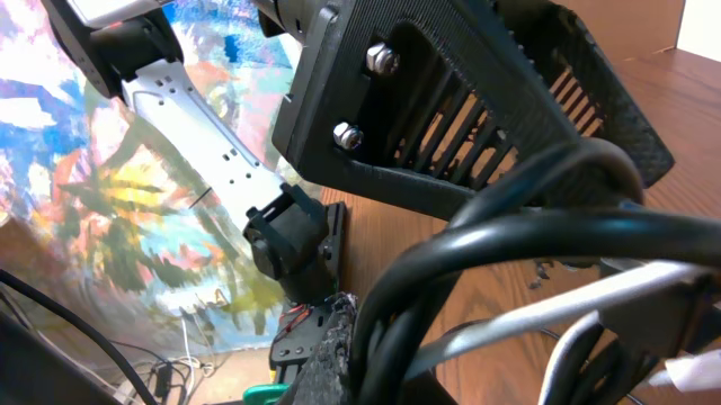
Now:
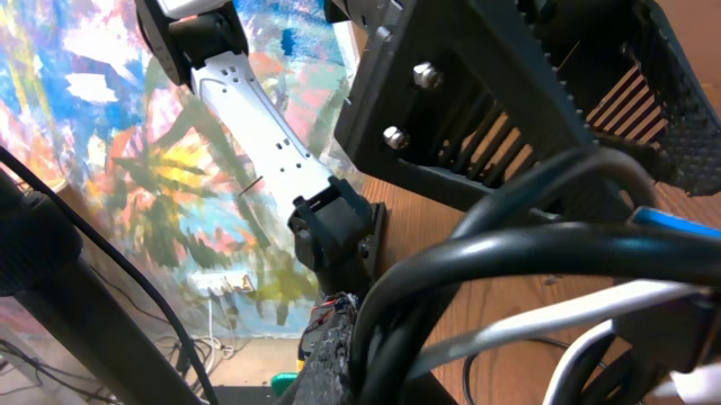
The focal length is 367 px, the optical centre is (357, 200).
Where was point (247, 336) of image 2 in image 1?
[226, 351]
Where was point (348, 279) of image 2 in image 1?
[311, 283]
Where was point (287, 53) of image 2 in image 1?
[232, 60]
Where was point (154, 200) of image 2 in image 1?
[111, 224]
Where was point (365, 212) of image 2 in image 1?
[320, 216]
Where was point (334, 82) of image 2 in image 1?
[283, 86]
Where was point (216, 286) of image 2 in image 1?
[188, 304]
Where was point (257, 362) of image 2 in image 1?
[240, 376]
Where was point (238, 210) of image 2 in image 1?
[201, 225]
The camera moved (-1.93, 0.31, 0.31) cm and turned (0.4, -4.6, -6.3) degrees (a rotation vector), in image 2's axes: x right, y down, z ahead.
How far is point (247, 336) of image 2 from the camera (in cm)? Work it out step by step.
Match in image 1: (226, 351)
Lens distortion: small
Without the rotation = (226, 351) rotated by (-0.4, 4.6, 6.3) degrees = (243, 337)
Parallax in x = 243 - 247 = -4 px, too small to triangulate
Depth ≈ 157.0 cm
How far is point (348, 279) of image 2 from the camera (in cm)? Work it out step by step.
Match in image 1: (311, 283)
Lens distortion: small
Without the rotation = (311, 283) rotated by (-0.4, 4.6, 6.3) degrees = (332, 281)
Parallax in x = 332 - 348 = -16 px
Pixels from centre = 332 - 357 = -25 px
Depth = (focal length * move right - pixels from centre * move ahead) / parallax = (367 * (-1.93) - (-25) * 0.31) / (-16) = (-708.31 - (-7.75)) / (-16) = -700.56 / (-16) = 43.8 cm
